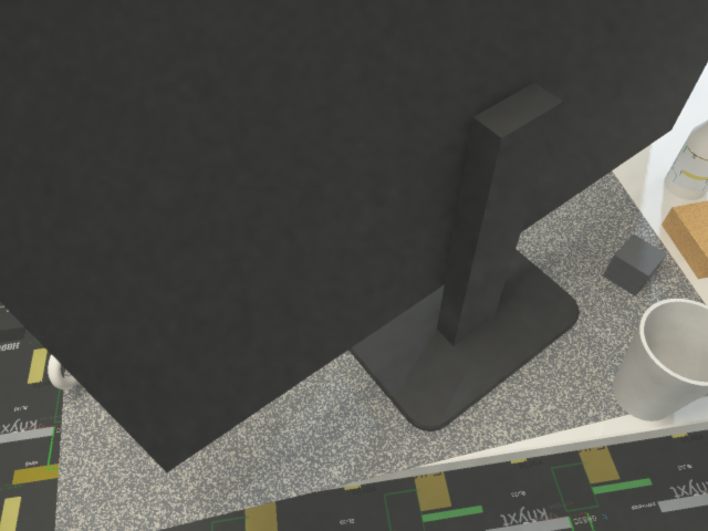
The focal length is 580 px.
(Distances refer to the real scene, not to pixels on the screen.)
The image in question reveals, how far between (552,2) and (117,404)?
347mm

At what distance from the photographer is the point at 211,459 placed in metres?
0.529

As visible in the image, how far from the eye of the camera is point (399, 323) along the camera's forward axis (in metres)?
0.594

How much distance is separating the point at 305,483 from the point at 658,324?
34.0cm

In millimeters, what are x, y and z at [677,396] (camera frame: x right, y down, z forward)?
(262, 106, 476)

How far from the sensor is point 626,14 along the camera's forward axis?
0.409m

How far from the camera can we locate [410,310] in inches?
23.75

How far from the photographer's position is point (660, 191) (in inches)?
27.65

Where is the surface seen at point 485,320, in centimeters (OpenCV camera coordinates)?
(13.1, 5.5, 58.4)

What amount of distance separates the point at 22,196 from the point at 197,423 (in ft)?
0.794

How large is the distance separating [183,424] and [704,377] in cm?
43.1

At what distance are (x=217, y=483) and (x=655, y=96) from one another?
0.532 metres

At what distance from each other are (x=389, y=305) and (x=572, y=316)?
220 mm

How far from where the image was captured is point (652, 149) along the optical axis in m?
0.744

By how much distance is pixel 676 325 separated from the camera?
20.20 inches

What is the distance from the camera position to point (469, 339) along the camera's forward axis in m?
0.582

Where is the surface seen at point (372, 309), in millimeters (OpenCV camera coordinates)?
(14, 35, 469)

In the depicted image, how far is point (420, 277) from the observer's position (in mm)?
486
